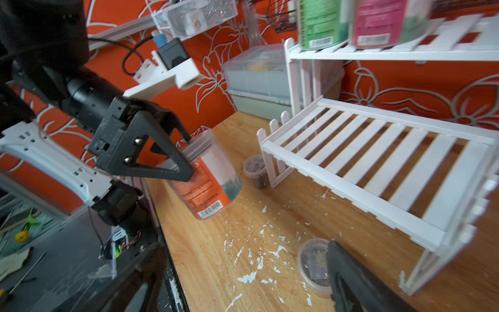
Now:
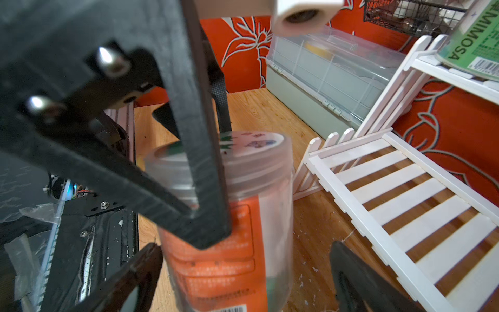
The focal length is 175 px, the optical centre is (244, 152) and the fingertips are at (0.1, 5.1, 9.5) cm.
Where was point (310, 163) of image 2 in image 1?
[264, 147]
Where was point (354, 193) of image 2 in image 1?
[299, 152]
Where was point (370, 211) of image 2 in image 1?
[310, 159]
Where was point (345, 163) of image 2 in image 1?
[292, 136]
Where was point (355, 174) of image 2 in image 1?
[299, 140]
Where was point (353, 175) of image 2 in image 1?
[298, 141]
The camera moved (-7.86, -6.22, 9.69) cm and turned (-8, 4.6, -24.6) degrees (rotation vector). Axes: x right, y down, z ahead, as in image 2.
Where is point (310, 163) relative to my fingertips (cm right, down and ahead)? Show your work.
Same point in image 1: (264, 147)
Lens distortion: small
Without the rotation = (264, 147) rotated by (8, -4.6, 24.6) degrees = (256, 129)
Shift in x = 256 - 310 = -54 px
Pixels from centre = 256 - 244 = 12 px
Depth = (focal length · move right - pixels from centre · move ahead) / shift = (175 · (-7.86) - 12 · 9.69) / (-54) = (-1375.5 - 116.28) / (-54) = -1491.78 / (-54) = 27.6 cm
Right of the camera = (x - centre x) · depth / focal length = (310 - 244) · 27.6 / 175 = 10.4 cm
Down from the camera = (y - centre y) · depth / focal length = (163 - 152) · 27.6 / 175 = 1.7 cm
Offset = (right, down, depth) - fingertips = (10.4, 1.7, 27.6) - (0.1, 5.1, 9.5) = (10.3, -3.4, 18.1) cm
Between the fingers? no
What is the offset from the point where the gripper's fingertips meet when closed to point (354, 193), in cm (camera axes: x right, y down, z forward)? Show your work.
Same point in image 1: (299, 152)
Lens distortion: small
Without the rotation = (299, 152) rotated by (8, -4.6, 24.6) degrees = (285, 148)
Shift in x = 285 - 354 = -69 px
Pixels from centre = 285 - 244 = 41 px
Depth = (focal length · move right - pixels from centre · move ahead) / shift = (175 · (-7.86) - 41 · 9.69) / (-69) = (-1375.5 - 397.29) / (-69) = -1772.79 / (-69) = 25.7 cm
Right of the camera ≈ 16.3 cm
Down from the camera ≈ 5.7 cm
Offset = (right, down, depth) - fingertips = (16.3, 5.7, 25.7) - (0.1, 5.1, 9.5) = (16.2, 0.6, 16.2) cm
Between the fingers? no
